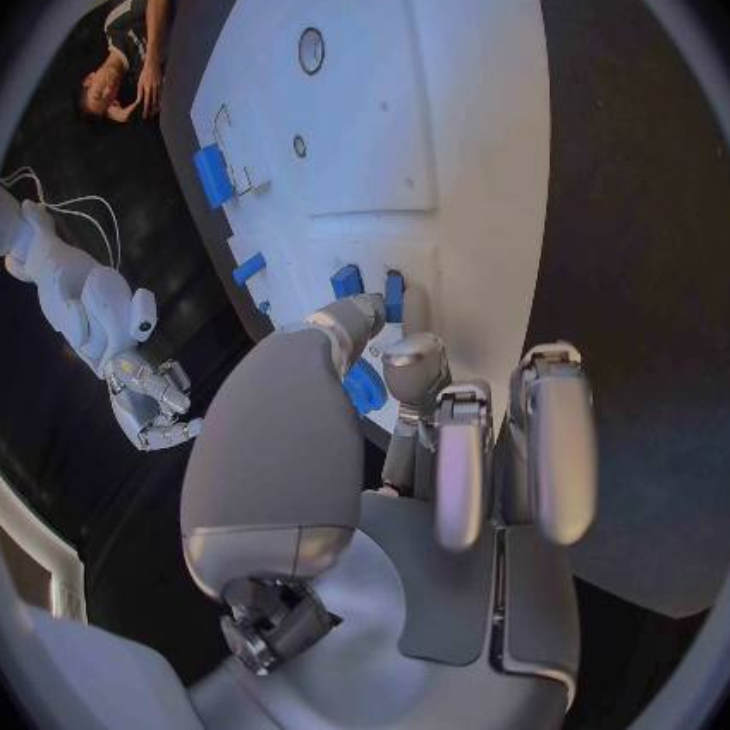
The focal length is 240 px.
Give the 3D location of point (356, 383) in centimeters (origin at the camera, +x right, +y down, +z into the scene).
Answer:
(-0.9, 1.5, 23.2)

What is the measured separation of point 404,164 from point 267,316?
0.38 meters

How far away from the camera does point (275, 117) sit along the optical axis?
0.12 metres

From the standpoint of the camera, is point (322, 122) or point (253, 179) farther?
point (253, 179)

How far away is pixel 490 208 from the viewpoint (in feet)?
0.29

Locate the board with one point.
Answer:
[456, 100]

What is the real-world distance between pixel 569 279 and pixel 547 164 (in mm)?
44

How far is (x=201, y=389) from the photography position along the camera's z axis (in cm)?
108.7

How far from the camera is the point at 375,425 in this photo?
1.055 ft

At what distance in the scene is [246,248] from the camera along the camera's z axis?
27.2cm

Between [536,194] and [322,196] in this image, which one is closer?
[536,194]

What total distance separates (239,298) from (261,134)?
41.3cm

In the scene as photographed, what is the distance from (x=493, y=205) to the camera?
0.09m

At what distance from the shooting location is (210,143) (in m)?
0.19

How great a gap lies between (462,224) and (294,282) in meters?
0.19

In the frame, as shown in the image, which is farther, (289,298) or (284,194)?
(289,298)

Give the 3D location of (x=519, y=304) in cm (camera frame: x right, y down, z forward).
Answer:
(8.0, -2.5, 10.2)

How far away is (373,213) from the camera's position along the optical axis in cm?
12.9
